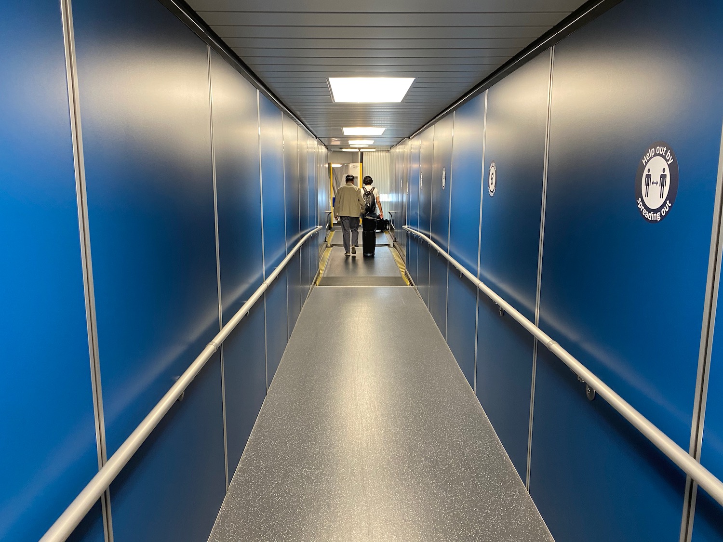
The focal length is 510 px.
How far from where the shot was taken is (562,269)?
7.50 feet

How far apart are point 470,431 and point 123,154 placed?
9.12ft

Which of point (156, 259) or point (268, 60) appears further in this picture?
point (268, 60)

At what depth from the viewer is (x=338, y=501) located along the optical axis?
8.74 ft

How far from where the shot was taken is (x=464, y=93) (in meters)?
4.28

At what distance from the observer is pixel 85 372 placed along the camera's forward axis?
130 cm

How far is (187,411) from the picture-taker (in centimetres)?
212

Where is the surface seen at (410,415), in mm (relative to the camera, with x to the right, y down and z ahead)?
(350, 1031, 3652)

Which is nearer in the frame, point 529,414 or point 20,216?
point 20,216

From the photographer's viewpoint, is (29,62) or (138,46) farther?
(138,46)

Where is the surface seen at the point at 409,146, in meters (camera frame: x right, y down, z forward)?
(0.82, -2.11, 8.66)

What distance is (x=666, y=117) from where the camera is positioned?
1506 mm

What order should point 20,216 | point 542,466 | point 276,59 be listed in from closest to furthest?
point 20,216, point 542,466, point 276,59

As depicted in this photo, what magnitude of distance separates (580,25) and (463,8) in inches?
19.0

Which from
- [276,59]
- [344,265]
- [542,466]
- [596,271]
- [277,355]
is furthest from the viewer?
[344,265]

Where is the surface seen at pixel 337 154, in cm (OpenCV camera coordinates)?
(-70, -342, 1495)

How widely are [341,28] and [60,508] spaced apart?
2.19 m

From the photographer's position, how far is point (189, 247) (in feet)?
6.99

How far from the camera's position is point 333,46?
2740 mm

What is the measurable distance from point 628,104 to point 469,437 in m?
2.33

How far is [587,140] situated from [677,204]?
2.23 ft

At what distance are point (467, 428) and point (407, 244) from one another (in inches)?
228

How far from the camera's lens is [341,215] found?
33.9 feet
